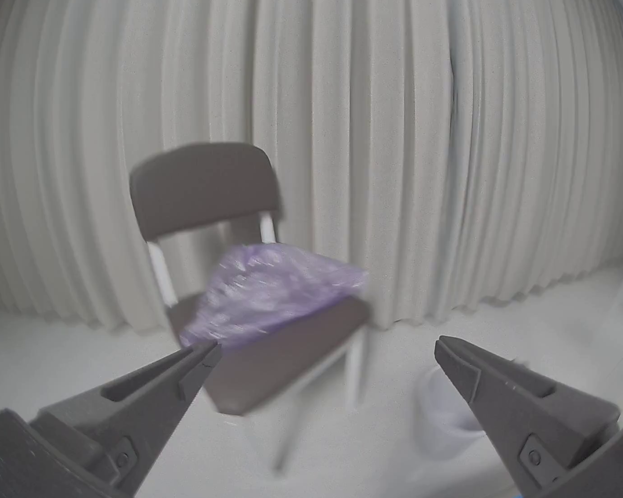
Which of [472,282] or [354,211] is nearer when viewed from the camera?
[354,211]

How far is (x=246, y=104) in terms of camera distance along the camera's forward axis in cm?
67.2

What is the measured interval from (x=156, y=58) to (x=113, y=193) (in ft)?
1.744

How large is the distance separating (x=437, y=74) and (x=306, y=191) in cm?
65.8

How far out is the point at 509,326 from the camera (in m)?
0.907

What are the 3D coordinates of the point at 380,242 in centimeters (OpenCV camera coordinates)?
(27.6, -2.3, 91.0)

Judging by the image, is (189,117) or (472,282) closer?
(189,117)

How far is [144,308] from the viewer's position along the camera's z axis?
3.150 ft

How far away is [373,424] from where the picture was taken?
627mm

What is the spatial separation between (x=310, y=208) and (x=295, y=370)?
613mm

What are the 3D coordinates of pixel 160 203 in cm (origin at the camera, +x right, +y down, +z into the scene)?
(-35.0, -9.9, 48.1)

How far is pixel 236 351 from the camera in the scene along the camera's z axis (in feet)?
1.256

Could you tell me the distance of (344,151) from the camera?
2.362 ft

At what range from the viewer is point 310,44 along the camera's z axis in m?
0.633

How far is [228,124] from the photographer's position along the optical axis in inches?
25.74

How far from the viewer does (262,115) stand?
679 mm

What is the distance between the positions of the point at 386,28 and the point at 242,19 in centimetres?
49.0

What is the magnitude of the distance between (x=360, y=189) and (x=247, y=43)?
2.147 ft

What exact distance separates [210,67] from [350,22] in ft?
1.574

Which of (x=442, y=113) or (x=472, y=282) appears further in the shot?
(x=472, y=282)

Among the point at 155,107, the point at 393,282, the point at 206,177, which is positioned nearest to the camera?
the point at 206,177

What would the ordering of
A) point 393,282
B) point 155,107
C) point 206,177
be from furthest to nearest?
1. point 393,282
2. point 155,107
3. point 206,177

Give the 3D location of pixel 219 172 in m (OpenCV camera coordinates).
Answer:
(-0.239, -0.193, 0.557)
